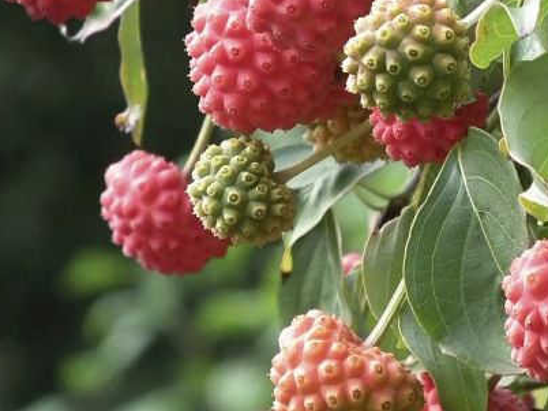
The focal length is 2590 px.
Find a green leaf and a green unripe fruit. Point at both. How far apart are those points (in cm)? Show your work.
Green leaf: pixel (468, 253), depth ≈ 39.6 cm
Green unripe fruit: pixel (409, 56), depth ≈ 36.7 cm
Offset across the image ≈ 3.0 cm
Depth offset = 39.6 − 36.7 = 2.9 cm
Straight-line distance = √(offset across the image² + depth offset²) = √(3.0² + 2.9²) = 4.2 cm
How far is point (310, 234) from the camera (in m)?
0.461
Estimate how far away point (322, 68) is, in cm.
39.5
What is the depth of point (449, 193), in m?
0.396
